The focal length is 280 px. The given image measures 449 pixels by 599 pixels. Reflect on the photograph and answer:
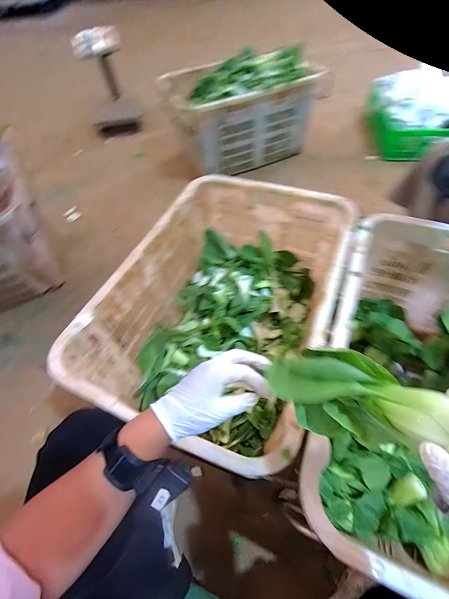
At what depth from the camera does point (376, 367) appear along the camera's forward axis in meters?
0.301

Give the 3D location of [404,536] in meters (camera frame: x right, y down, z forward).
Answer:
(0.339, 0.447, 0.532)

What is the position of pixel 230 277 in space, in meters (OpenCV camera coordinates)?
(0.018, -0.069, 0.890)

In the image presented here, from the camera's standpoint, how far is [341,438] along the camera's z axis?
0.610m

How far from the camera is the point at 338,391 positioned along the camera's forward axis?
0.926ft

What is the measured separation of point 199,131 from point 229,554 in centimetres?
141.6

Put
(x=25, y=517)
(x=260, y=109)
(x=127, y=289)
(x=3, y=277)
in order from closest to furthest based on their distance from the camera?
(x=25, y=517)
(x=127, y=289)
(x=3, y=277)
(x=260, y=109)

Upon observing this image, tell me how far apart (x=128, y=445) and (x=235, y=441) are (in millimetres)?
470

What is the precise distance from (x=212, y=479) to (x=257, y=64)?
62.34 inches

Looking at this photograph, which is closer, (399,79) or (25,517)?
(25,517)

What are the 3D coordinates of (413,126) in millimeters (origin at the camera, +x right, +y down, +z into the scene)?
(868, -795, 1297)

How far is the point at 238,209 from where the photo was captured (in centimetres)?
87.8

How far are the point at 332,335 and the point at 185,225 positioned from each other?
1.668ft

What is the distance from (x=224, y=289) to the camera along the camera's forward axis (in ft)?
2.919

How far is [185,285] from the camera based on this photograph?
0.913m

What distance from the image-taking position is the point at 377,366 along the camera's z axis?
0.301 meters

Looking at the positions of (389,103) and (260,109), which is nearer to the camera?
(260,109)

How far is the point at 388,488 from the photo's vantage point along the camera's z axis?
23.62 inches

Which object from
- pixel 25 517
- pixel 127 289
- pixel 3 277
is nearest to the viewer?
pixel 25 517

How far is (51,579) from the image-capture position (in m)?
0.270

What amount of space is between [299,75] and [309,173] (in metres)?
0.395

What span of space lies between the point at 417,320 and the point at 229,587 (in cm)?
80.8

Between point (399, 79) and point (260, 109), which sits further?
point (399, 79)
